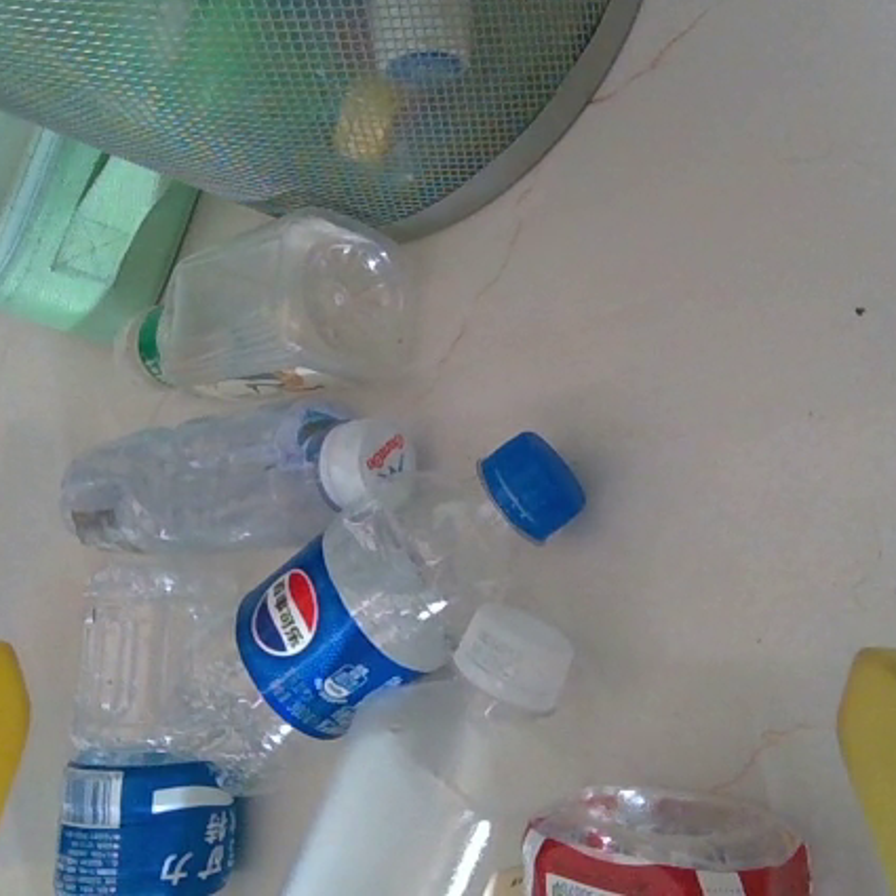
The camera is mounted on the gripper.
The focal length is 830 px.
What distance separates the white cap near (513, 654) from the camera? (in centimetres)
The range from the camera to the white cap near (513, 654) is 22.1 centimetres.
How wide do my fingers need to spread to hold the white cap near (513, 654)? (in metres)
To fit around the white cap near (513, 654), the fingers should spread 0.029 metres.
